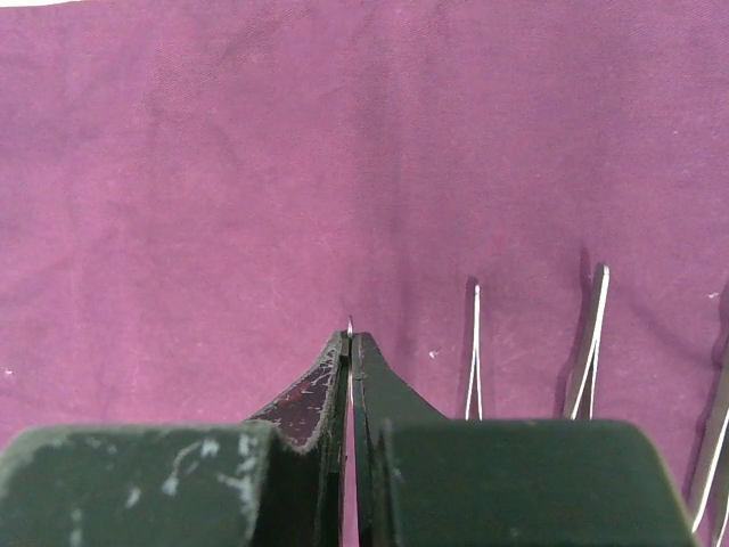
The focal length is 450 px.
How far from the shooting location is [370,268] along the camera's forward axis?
0.178 meters

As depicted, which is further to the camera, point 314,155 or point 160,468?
point 314,155

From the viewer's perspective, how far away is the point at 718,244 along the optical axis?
0.507 feet

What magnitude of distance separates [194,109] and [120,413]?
0.144 m

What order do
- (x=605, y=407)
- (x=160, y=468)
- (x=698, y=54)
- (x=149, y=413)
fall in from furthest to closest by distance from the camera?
1. (x=149, y=413)
2. (x=605, y=407)
3. (x=698, y=54)
4. (x=160, y=468)

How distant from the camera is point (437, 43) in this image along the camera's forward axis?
15.9 cm

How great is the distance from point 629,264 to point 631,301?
0.014 m

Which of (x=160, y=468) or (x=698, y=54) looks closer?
(x=160, y=468)

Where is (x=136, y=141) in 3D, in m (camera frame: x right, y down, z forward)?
(-0.096, -0.057, 0.186)

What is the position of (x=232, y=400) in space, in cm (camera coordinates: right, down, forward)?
(-5.9, 5.5, 19.9)

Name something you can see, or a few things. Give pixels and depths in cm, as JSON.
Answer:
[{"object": "cloth", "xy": [228, 171], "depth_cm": 18.2}]

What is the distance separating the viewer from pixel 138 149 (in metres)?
0.187

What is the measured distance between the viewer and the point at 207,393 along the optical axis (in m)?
0.201

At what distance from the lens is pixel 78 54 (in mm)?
184

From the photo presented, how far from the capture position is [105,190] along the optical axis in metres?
0.193

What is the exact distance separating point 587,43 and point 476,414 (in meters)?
0.142

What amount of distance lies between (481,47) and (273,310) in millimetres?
128

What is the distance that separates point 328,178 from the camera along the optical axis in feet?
0.574
